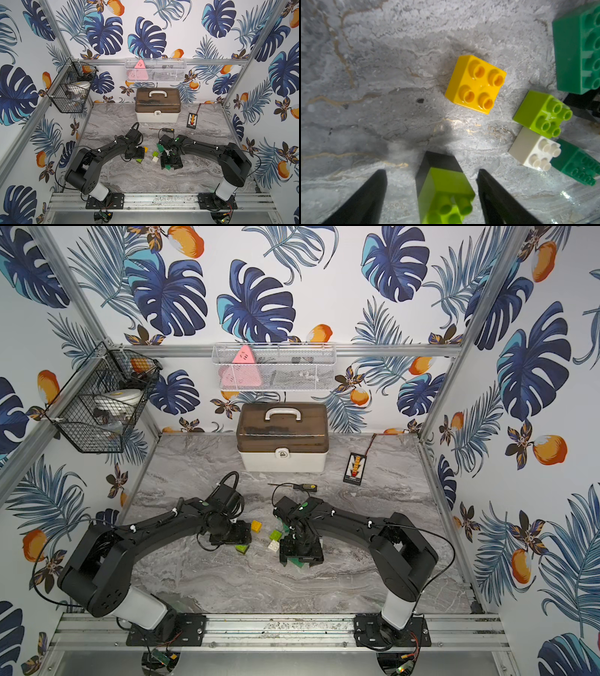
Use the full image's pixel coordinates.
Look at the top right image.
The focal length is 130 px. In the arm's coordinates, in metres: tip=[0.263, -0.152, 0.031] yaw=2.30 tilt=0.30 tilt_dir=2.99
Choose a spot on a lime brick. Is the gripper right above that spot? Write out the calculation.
Lime brick: pixel (444, 195)
Where the gripper would land: (432, 178)
Offset right in the picture ≈ 0.003 m
Offset up in the picture ≈ 0.008 m (as if seen from straight overhead; perspective puts the point's pixel below the landing spot)
Picture right, in the arm's axes = (cos(yaw), sin(yaw)) = (cos(2.30), sin(2.30)) = (-0.666, 0.746)
Picture up, in the arm's axes = (-sin(yaw), cos(yaw)) = (-0.746, -0.666)
Move = offset right * picture right + offset up * picture up = 0.003 * (-0.666, 0.746) + 0.008 * (-0.746, -0.666) = (-0.008, -0.003) m
Target = tip + move = (0.263, -0.152) + (-0.008, -0.003) = (0.255, -0.155) m
Distance to move = sqrt((-0.008)^2 + (-0.003)^2) = 0.009 m
Lined up (within 0.02 m)? 0.009 < 0.02, so yes
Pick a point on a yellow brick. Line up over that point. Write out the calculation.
Yellow brick: pixel (475, 84)
Where the gripper would land: (432, 178)
Offset right in the picture ≈ 0.032 m
Offset up in the picture ≈ 0.066 m
Picture right, in the arm's axes = (cos(yaw), sin(yaw)) = (cos(2.30), sin(2.30)) = (-0.666, 0.746)
Picture up, in the arm's axes = (-sin(yaw), cos(yaw)) = (-0.746, -0.666)
Move = offset right * picture right + offset up * picture up = 0.032 * (-0.666, 0.746) + 0.066 * (-0.746, -0.666) = (-0.071, -0.020) m
Target = tip + move = (0.263, -0.152) + (-0.071, -0.020) = (0.192, -0.172) m
Distance to move = sqrt((-0.071)^2 + (-0.020)^2) = 0.074 m
Lined up to begin with (within 0.02 m)? 0.074 >= 0.02, so no
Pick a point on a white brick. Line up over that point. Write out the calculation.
White brick: pixel (532, 152)
Where the gripper would land: (432, 178)
Offset right in the picture ≈ 0.099 m
Offset up in the picture ≈ 0.003 m
Picture right, in the arm's axes = (cos(yaw), sin(yaw)) = (cos(2.30), sin(2.30)) = (-0.666, 0.746)
Picture up, in the arm's axes = (-sin(yaw), cos(yaw)) = (-0.746, -0.666)
Move = offset right * picture right + offset up * picture up = 0.099 * (-0.666, 0.746) + 0.003 * (-0.746, -0.666) = (-0.068, 0.072) m
Target = tip + move = (0.263, -0.152) + (-0.068, 0.072) = (0.195, -0.080) m
Distance to move = sqrt((-0.068)^2 + 0.072^2) = 0.099 m
Lined up to begin with (within 0.02 m)? 0.099 >= 0.02, so no
